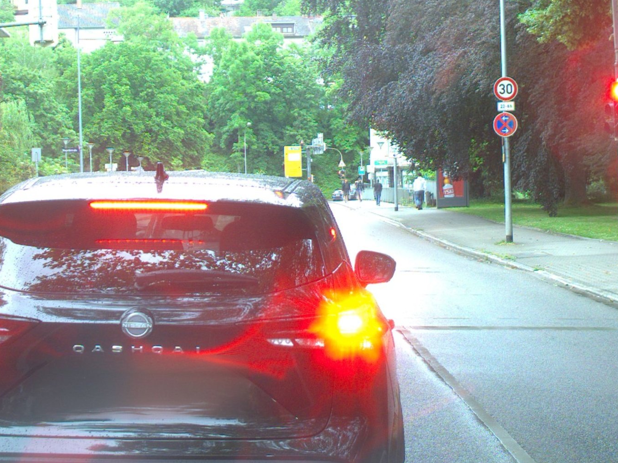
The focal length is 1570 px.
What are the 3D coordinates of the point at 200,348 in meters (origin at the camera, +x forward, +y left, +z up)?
(5.14, 0.35, -0.38)

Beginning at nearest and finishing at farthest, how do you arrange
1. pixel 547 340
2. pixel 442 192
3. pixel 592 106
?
pixel 547 340, pixel 592 106, pixel 442 192

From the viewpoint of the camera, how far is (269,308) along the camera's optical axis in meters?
5.07

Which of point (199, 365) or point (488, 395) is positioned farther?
point (488, 395)

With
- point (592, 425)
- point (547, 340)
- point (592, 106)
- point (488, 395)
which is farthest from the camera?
point (592, 106)

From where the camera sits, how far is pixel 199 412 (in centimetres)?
515

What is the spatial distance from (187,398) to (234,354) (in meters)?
0.22

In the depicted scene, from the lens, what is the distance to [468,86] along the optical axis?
2109 inches

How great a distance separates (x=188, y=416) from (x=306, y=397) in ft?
1.28

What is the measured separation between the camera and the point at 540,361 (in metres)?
14.8

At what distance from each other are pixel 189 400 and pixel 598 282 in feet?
68.5

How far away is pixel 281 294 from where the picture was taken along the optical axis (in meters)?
5.15

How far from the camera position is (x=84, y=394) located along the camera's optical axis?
16.8ft

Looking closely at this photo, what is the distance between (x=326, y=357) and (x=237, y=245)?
48 cm

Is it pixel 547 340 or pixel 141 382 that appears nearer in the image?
pixel 141 382

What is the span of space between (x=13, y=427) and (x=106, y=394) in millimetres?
336

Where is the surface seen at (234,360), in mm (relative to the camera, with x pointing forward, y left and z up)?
(5170, 244, -422)

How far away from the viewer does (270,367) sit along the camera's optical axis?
203 inches

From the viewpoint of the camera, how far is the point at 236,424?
5163mm

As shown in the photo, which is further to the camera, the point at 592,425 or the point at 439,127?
the point at 439,127

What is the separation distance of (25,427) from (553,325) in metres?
13.7

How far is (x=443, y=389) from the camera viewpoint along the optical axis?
12427mm

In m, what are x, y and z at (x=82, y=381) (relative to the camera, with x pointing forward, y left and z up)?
(5.13, 0.74, -0.49)
